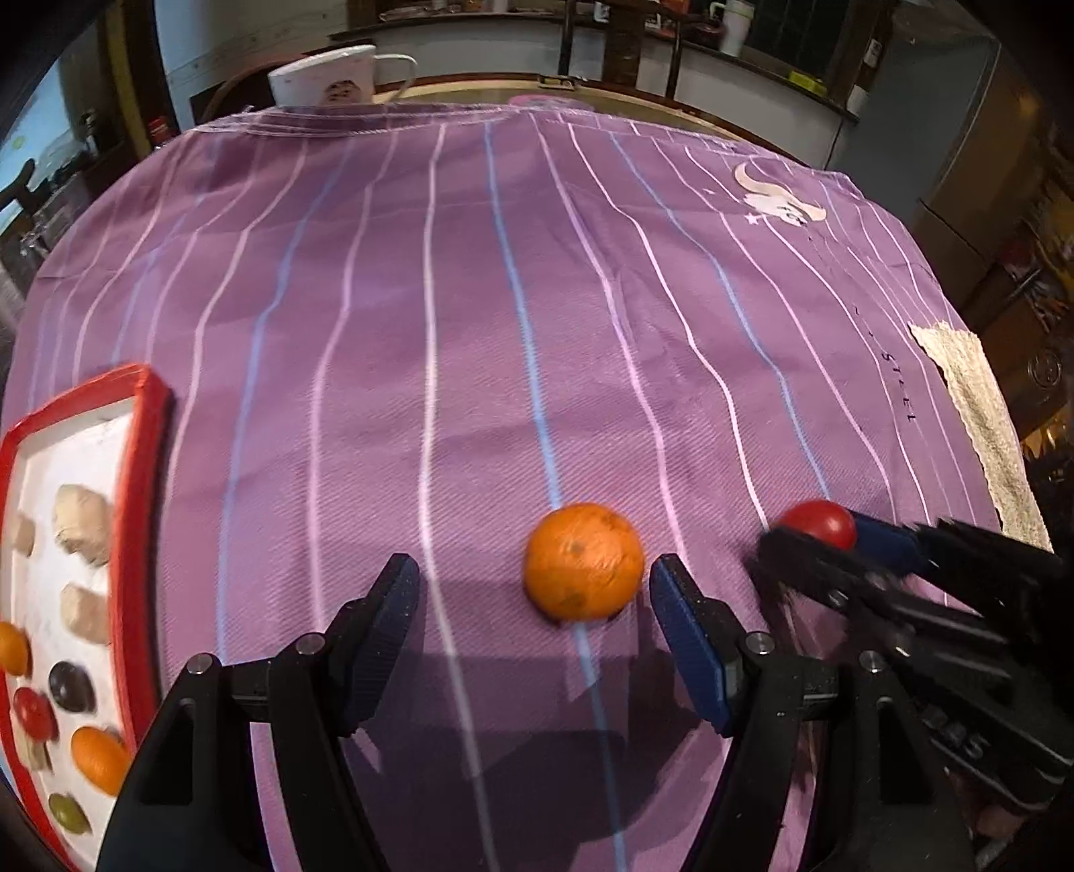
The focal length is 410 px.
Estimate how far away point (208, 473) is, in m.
0.13
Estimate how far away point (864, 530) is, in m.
0.12
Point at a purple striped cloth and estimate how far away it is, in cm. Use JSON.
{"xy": [470, 336], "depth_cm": 17.1}
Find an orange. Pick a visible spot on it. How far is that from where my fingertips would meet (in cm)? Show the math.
Where the fingertips would meet: pixel (534, 558), depth ≈ 13.1 cm
Orange: pixel (582, 561), depth ≈ 11.0 cm
Forward = object depth − fingertip depth = 11.0 − 13.1 = -2.1 cm
Right of the fingertips ≈ 1.3 cm
Down from the fingertips ≈ -0.4 cm
Straight-line distance = √(forward² + right² + down²) = √((-2.1)² + 1.3² + (-0.4)²) = 2.5 cm
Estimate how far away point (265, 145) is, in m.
0.22
